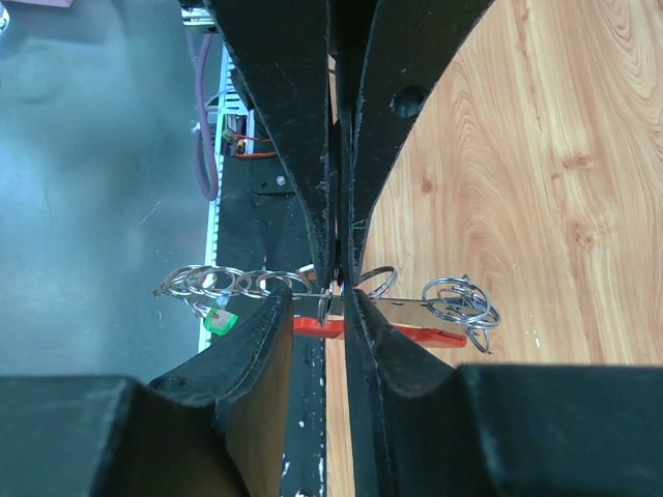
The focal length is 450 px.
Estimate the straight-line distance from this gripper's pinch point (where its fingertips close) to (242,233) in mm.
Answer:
358

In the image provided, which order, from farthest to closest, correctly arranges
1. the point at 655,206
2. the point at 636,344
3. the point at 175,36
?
the point at 175,36 > the point at 655,206 > the point at 636,344

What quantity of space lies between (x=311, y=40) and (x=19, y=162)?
0.607 meters

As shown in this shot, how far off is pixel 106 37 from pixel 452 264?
0.546m

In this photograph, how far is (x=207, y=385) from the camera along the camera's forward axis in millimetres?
72

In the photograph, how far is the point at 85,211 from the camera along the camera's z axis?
20.25 inches

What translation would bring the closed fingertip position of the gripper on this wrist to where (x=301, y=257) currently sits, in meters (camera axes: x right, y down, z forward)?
(-0.022, -0.008, 0.333)

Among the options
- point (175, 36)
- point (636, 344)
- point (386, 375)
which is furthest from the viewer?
point (175, 36)

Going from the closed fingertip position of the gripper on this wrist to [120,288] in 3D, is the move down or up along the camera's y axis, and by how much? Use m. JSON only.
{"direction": "down", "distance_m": 0.027}

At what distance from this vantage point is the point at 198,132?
53.6 centimetres

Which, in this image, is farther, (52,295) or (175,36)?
(175,36)

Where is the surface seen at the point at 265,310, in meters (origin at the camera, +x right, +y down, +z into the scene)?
(-0.018, 0.017, 0.121)

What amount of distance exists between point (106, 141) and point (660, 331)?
64.9cm

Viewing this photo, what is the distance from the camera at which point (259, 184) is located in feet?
1.667

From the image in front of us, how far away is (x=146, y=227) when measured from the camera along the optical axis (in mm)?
504

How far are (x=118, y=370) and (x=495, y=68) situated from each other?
1.818ft

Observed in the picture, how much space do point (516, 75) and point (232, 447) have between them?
58.8 cm

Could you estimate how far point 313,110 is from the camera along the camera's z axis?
0.096 meters

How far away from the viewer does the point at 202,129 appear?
1.752 feet

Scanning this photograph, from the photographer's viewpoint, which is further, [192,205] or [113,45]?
[113,45]

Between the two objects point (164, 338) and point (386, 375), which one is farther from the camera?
point (164, 338)

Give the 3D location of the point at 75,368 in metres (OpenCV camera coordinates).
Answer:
(-0.271, 0.126, 0.460)

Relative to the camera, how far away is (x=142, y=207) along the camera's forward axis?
51.1cm

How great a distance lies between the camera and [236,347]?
0.308 feet

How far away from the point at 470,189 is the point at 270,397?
0.450m

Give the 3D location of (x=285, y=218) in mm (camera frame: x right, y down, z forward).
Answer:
(-52, -33, 497)

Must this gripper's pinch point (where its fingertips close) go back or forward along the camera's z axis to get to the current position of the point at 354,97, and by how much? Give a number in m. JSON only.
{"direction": "back", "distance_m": 0.053}
